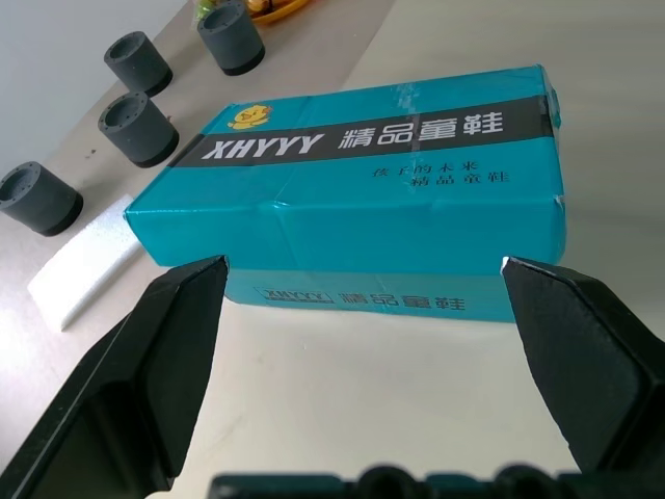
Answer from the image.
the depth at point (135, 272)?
Roughly 382 mm from the viewpoint.
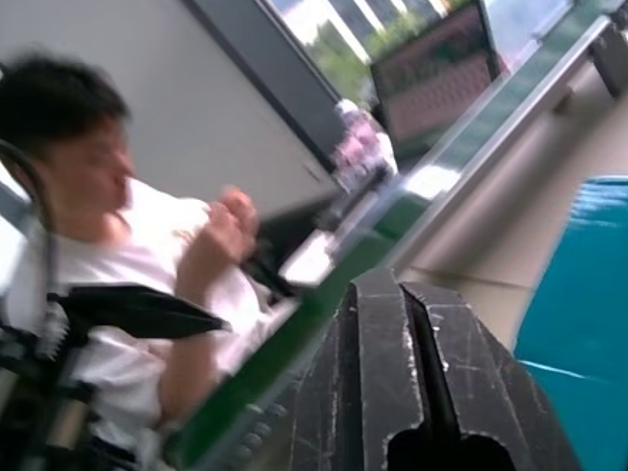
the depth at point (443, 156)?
Roughly 493 mm from the viewpoint.
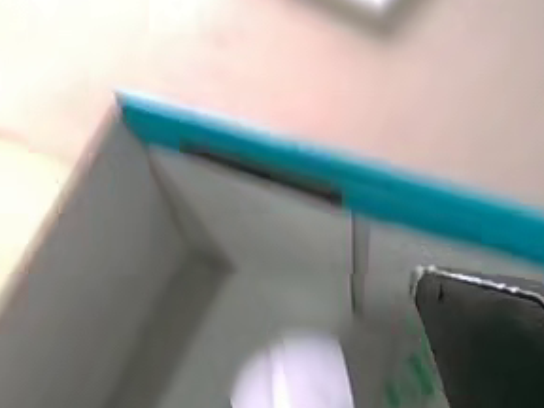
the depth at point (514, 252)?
Roughly 185 mm from the viewpoint.
